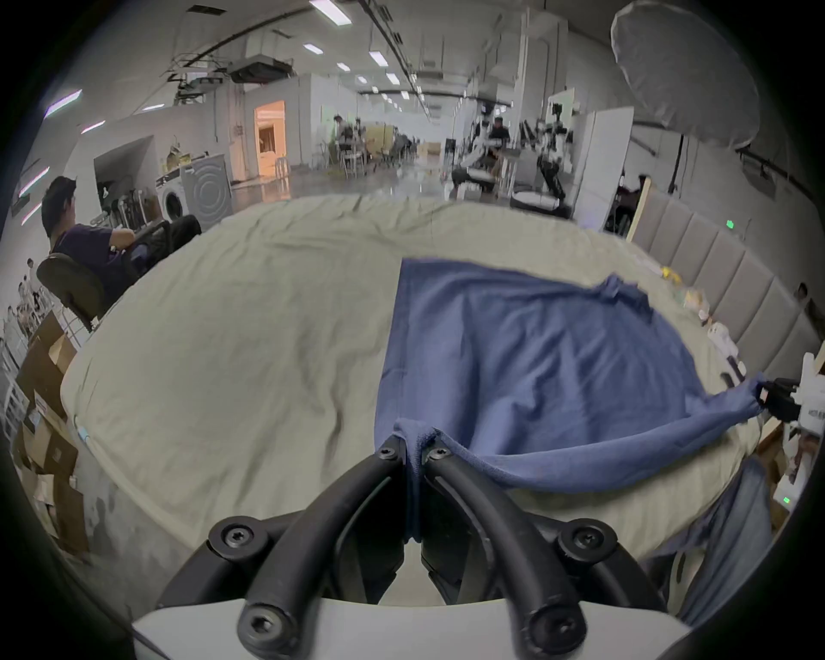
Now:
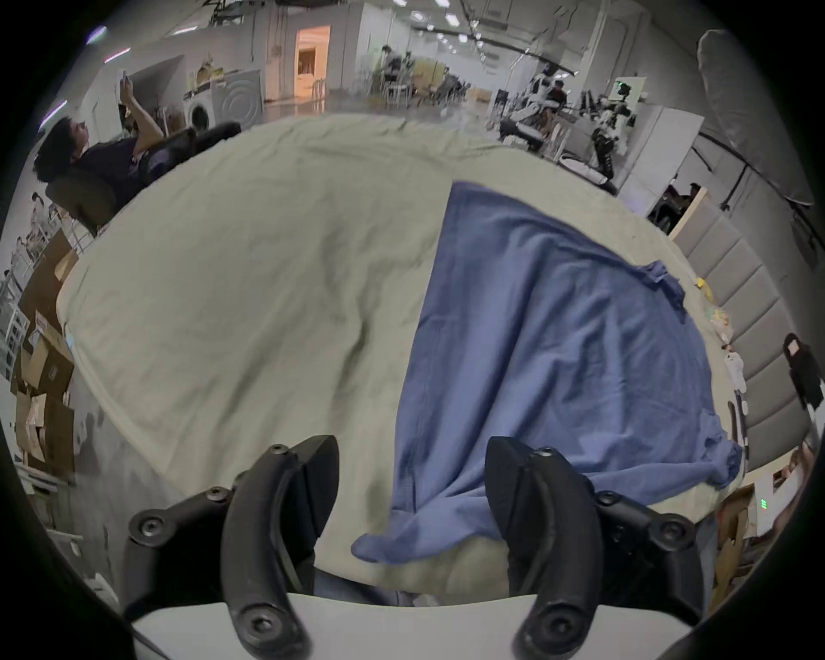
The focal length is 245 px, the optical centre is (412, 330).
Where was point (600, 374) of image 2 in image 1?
[559, 406]
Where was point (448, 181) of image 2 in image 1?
[398, 261]
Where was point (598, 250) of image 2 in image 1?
[548, 287]
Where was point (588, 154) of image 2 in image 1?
[538, 182]
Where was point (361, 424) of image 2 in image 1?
hidden
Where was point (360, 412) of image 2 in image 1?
hidden
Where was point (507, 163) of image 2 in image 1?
[455, 222]
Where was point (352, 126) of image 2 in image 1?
[311, 212]
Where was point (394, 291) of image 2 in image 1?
[360, 379]
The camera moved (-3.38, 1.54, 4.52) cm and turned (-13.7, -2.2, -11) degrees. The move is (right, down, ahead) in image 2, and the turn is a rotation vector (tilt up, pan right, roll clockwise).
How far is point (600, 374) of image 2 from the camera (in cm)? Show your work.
Match in image 1: (559, 406)
Lens distortion: too large to triangulate
Depth ~ 20.9 cm
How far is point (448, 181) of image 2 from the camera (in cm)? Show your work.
Match in image 1: (398, 261)
Lens distortion: too large to triangulate
Depth ~ 37.1 cm
